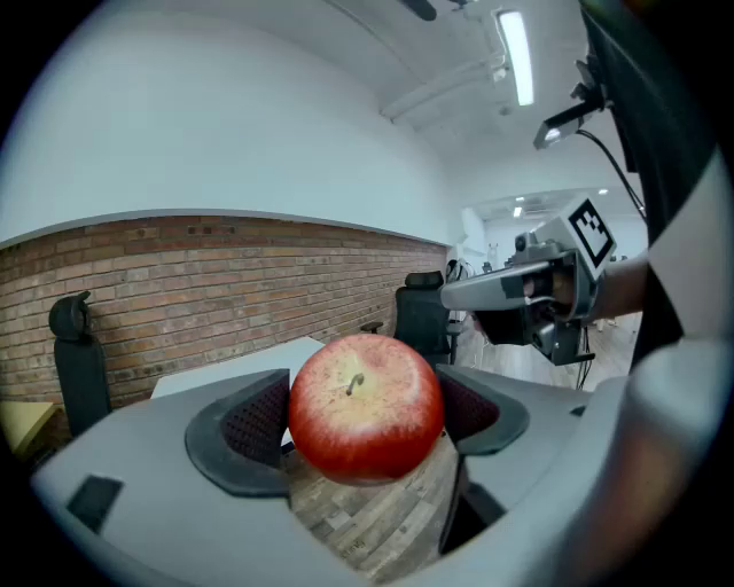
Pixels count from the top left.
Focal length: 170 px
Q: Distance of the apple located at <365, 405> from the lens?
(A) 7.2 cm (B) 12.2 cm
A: A
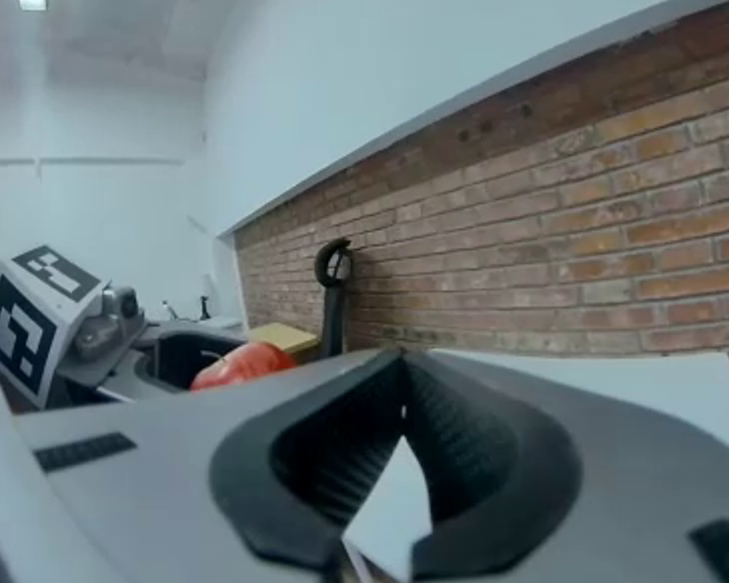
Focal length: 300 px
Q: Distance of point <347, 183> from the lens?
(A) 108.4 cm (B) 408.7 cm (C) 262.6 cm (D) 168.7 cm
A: A
